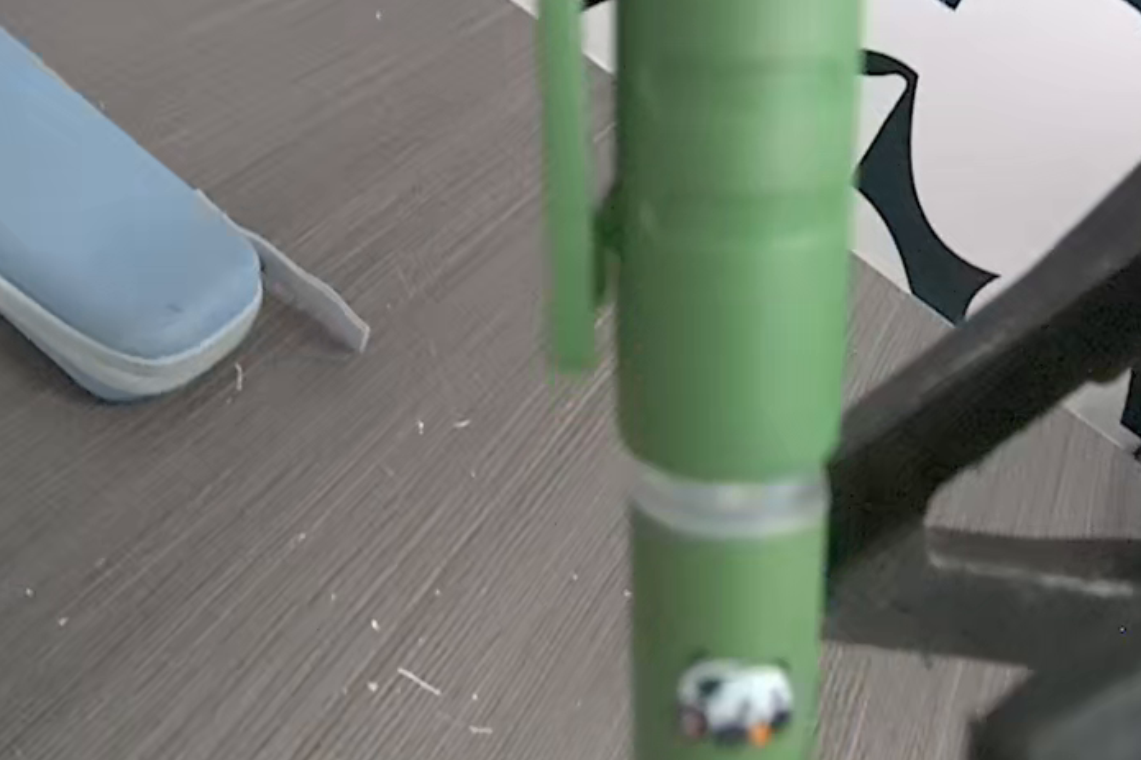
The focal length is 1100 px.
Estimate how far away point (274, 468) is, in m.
0.41
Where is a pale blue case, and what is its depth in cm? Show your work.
Position in the image: (119, 270)
Opposite edges: (4, 314), (139, 145)
Size in the image = sqrt((139 - 4)^2 + (314 - 145)^2) = 216 px
True size ≈ 7.8 cm
Distance = focal length * true size / size in the image = 1100 * 7.8 / 216 = 39.7 cm
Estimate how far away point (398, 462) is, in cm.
43.8
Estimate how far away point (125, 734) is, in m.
0.33
